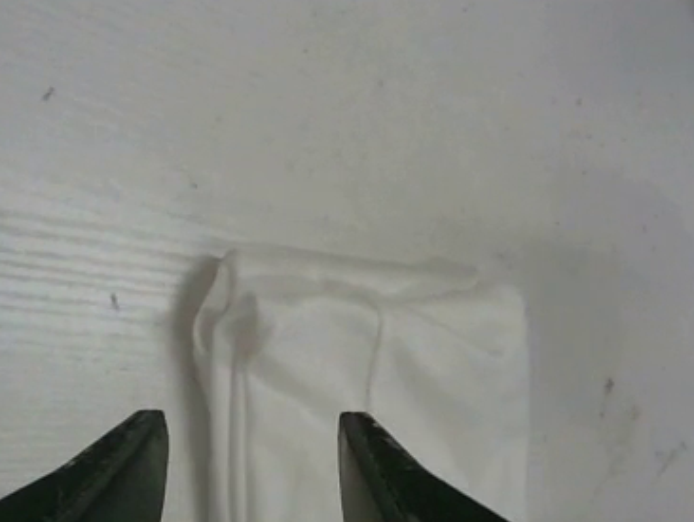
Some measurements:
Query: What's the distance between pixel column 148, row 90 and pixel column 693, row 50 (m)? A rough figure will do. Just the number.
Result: 0.44
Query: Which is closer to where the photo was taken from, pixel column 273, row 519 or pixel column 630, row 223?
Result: pixel column 273, row 519
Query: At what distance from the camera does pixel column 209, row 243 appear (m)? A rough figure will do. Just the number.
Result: 0.25
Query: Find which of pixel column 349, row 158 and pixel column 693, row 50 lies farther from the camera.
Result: pixel column 693, row 50
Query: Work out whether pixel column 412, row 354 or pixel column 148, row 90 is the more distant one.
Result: pixel column 412, row 354
